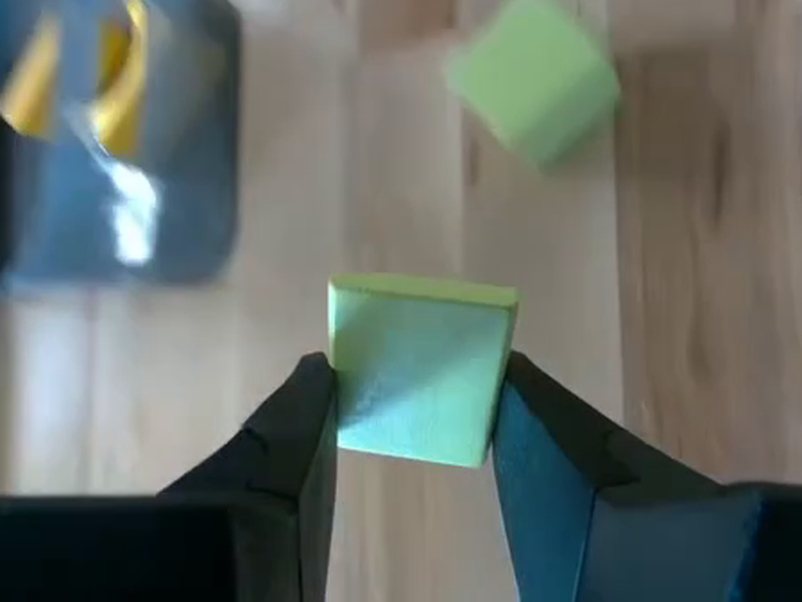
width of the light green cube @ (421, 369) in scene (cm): 2.8
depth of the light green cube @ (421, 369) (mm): 93
